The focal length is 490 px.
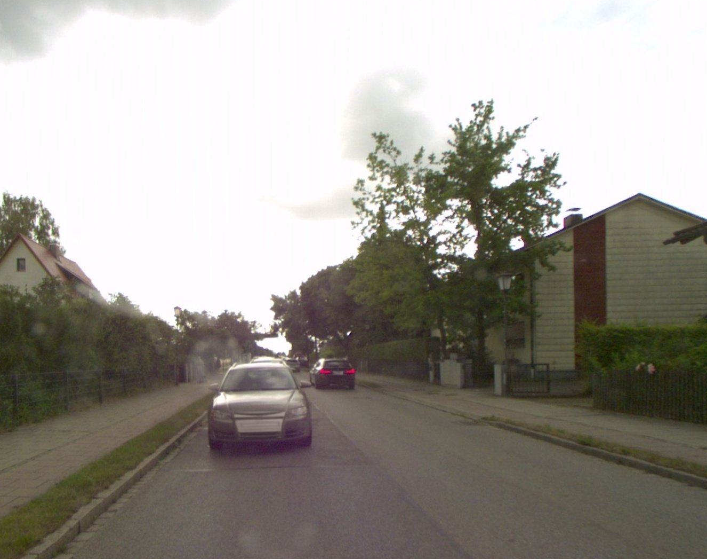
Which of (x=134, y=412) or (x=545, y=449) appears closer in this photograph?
(x=545, y=449)

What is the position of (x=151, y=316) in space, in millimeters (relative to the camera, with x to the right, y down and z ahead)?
(-9680, 1693, 21774)

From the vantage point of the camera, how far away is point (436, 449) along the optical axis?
334 inches

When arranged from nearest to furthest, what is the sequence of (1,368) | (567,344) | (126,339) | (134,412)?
(1,368), (134,412), (126,339), (567,344)

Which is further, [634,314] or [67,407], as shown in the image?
[634,314]

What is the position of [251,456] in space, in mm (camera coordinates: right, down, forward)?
(-1706, 2917, 7536)

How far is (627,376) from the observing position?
39.7 feet

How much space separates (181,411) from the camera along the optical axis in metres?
11.9

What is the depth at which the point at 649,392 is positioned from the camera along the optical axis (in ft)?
37.3

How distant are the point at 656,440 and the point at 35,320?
540 inches

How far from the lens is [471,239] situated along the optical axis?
26.9 meters

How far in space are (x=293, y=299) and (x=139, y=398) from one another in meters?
39.0

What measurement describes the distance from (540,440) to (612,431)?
1.93 m

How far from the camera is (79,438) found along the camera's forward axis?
822 centimetres

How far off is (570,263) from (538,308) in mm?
2562

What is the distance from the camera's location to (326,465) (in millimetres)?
6989

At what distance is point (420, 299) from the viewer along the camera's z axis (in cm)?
2211

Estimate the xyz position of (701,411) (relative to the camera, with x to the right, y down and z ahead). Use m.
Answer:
(6.24, 2.54, 10.01)

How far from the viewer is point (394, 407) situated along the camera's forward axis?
15.2 m

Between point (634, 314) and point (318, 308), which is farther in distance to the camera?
point (318, 308)

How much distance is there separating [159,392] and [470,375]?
43.7ft

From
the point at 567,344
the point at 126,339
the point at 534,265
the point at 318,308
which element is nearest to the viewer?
the point at 126,339

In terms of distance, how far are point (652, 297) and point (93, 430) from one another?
2550cm
